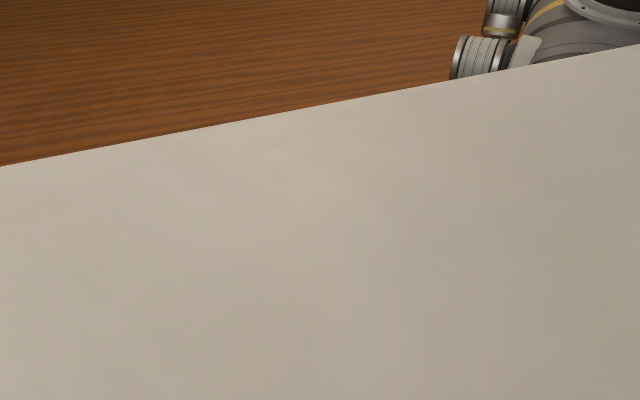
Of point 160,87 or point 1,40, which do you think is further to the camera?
point 1,40

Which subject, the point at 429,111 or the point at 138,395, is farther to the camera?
the point at 429,111

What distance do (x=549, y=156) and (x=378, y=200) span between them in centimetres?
10.4

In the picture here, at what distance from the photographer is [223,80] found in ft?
5.293

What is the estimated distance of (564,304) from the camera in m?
0.168

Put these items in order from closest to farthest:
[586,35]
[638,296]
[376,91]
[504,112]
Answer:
[638,296]
[504,112]
[586,35]
[376,91]

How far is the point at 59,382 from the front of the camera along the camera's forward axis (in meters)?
0.147

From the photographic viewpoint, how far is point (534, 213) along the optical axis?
0.657 ft

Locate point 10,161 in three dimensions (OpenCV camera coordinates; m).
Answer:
(-0.987, -0.123, 1.303)

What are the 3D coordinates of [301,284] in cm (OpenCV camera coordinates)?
(-0.8, 3.6, 17.4)

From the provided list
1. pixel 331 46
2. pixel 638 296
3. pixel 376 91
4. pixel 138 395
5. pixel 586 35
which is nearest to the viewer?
pixel 138 395

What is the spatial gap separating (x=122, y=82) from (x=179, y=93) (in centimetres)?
25.2

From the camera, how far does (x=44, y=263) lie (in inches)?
7.12

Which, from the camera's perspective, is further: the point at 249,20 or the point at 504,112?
the point at 249,20

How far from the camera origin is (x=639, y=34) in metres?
0.660

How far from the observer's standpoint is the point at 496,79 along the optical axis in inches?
10.99

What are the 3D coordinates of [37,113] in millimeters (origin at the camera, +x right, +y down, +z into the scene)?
(-1016, -311, 1470)

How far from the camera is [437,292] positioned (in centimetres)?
17.2

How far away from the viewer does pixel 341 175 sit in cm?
21.8

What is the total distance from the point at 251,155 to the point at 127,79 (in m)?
1.631

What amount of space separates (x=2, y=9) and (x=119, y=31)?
0.696m

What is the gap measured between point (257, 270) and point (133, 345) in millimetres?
55

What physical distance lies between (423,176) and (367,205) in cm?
3.7
